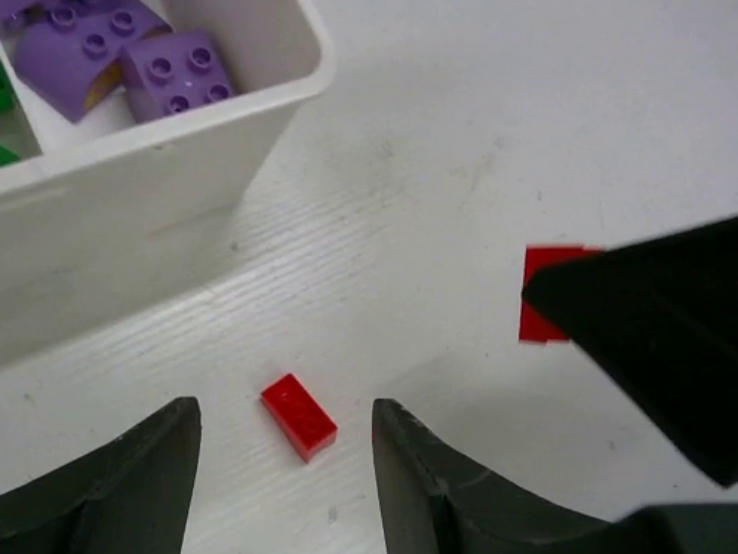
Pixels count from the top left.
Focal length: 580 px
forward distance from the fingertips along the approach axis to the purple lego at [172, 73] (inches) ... 5.2
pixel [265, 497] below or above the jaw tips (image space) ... below
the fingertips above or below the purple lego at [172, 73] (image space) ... below
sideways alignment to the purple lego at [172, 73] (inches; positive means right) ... -1.8
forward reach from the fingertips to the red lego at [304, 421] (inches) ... 1.8
